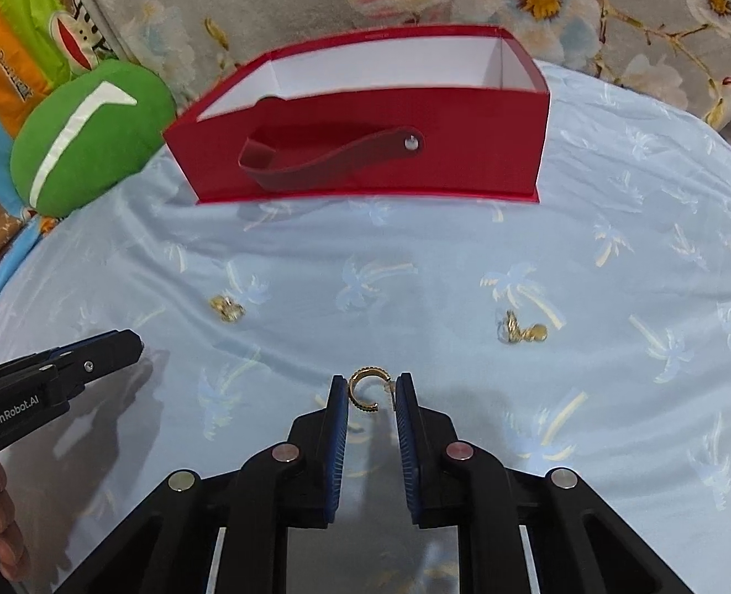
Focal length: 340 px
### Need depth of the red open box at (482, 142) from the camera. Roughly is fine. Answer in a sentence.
The red open box at (482, 142) appears at a camera distance of 21 centimeters.

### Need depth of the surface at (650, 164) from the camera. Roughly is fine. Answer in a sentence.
The surface at (650, 164) appears at a camera distance of 26 centimeters.

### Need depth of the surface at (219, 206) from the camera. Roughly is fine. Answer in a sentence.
The surface at (219, 206) appears at a camera distance of 30 centimeters.

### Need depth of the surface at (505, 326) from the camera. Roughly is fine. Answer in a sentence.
The surface at (505, 326) appears at a camera distance of 17 centimeters.

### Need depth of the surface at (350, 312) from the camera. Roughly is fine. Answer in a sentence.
The surface at (350, 312) appears at a camera distance of 19 centimeters.

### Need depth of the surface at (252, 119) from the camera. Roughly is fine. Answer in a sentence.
The surface at (252, 119) appears at a camera distance of 23 centimeters.

